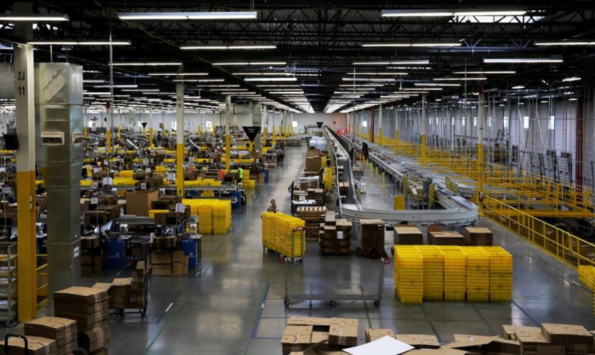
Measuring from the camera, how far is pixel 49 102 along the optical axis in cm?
1102

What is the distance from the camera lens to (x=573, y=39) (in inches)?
504

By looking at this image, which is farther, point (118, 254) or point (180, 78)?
point (180, 78)

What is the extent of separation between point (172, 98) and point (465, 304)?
112 ft

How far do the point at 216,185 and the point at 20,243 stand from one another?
13.7 meters

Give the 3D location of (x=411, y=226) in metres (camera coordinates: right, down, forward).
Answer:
(3.03, 1.30, 15.87)

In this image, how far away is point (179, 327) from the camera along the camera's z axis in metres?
10.4

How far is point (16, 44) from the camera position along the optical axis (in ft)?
33.2

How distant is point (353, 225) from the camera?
19.2m

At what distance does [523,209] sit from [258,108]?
2849cm

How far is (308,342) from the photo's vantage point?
7.64 m

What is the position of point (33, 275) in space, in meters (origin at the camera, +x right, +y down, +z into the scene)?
(-4.74, 1.75, 10.70)

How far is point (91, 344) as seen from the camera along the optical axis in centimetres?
865

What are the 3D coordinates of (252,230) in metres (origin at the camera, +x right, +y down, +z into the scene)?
(-1.48, 1.75, 19.61)

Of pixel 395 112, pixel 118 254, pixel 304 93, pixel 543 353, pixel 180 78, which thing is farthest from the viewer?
pixel 395 112

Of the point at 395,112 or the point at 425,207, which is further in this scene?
the point at 395,112

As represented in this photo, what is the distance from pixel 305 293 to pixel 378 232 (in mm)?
4032

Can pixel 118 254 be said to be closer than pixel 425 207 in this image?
Yes

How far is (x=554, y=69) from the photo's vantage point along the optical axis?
23.9 meters

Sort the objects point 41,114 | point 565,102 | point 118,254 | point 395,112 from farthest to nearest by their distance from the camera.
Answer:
point 395,112
point 565,102
point 118,254
point 41,114

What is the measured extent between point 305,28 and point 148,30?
16.7ft

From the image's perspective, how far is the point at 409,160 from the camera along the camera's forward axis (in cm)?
3750

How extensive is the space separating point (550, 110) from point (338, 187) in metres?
11.3
